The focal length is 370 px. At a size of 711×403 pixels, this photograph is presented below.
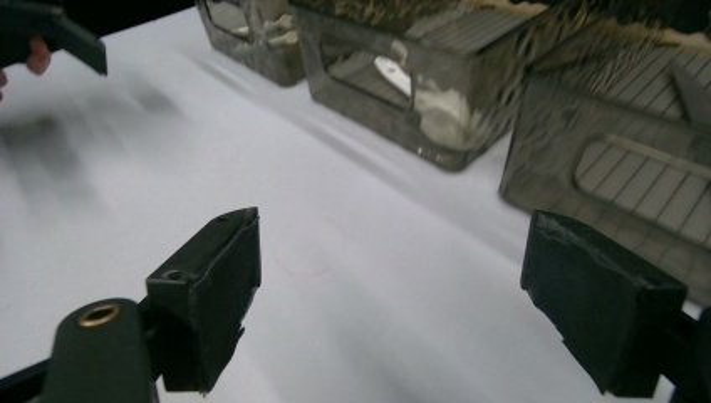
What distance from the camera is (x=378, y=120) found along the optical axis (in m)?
0.247

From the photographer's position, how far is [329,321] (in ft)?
0.548

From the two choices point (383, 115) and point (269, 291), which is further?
point (383, 115)

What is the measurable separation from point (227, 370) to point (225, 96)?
241 millimetres

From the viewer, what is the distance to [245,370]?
15.6 centimetres

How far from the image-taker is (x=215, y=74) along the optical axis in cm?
35.3

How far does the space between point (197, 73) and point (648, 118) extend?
362mm

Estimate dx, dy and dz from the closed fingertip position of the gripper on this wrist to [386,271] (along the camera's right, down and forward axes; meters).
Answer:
(0.007, 0.028, 0.069)

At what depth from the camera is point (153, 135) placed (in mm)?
292

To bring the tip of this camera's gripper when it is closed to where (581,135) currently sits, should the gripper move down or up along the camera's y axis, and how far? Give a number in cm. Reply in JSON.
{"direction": "up", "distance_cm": 3.4}

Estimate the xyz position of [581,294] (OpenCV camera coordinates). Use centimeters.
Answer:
(4.7, 2.0, 7.6)

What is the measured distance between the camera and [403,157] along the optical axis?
0.781ft

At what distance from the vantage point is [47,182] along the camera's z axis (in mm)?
265

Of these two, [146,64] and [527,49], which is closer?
[527,49]

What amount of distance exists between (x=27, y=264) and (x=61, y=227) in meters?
0.028

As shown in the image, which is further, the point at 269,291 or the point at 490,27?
the point at 490,27

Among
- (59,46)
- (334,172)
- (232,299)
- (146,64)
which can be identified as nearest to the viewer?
(232,299)

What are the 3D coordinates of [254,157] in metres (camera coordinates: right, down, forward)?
(-0.071, -0.031, 0.257)

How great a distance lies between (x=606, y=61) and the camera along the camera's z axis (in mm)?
229

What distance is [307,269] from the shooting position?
0.616 ft

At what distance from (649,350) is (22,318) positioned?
0.259 meters

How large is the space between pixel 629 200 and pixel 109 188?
0.324 meters

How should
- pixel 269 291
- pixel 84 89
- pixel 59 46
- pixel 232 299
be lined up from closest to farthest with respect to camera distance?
pixel 232 299
pixel 269 291
pixel 59 46
pixel 84 89

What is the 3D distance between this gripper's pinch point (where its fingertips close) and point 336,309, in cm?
7.5

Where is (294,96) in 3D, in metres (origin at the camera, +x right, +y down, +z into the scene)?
(-0.051, -0.088, 0.307)

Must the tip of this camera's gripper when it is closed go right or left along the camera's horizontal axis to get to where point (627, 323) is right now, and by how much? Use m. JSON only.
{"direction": "right", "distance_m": 0.039}

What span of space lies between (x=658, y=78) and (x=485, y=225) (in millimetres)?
205
